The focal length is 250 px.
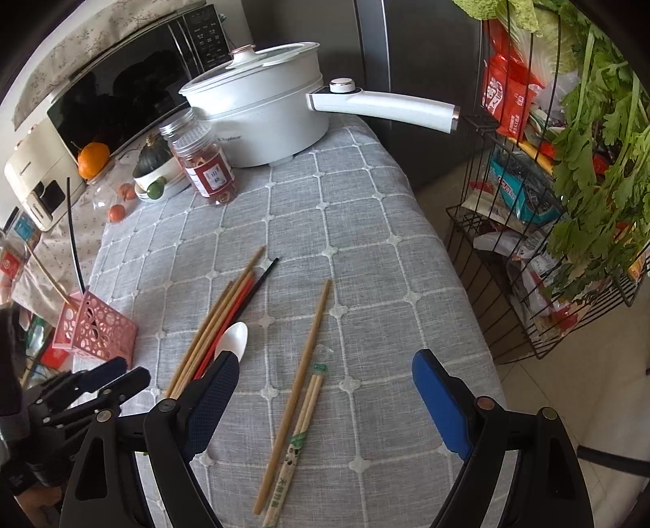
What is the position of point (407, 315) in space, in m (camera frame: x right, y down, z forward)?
(0.074, 0.027, 0.221)

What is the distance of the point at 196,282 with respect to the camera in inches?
11.07

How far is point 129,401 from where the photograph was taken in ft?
0.699

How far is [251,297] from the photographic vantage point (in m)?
0.258

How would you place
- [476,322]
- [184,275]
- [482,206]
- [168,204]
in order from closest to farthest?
[476,322] → [184,275] → [482,206] → [168,204]

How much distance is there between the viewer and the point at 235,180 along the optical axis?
14.40 inches

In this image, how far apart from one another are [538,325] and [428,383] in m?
0.313

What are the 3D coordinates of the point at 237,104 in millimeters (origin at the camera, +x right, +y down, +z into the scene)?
(-121, -243, 255)

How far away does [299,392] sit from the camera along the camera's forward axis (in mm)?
200

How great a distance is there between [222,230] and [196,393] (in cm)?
28.3

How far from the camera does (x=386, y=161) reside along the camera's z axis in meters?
0.335

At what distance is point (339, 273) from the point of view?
255mm

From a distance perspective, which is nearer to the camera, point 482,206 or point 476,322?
point 476,322

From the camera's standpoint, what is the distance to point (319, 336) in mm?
226

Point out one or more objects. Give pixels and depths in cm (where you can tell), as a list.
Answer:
- white electric pot [264,118]: 28.4 cm
- black wire rack [549,228]
- single bamboo chopstick [297,394]: 19.8 cm

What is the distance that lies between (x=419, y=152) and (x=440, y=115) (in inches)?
14.85

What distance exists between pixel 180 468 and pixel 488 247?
417 mm
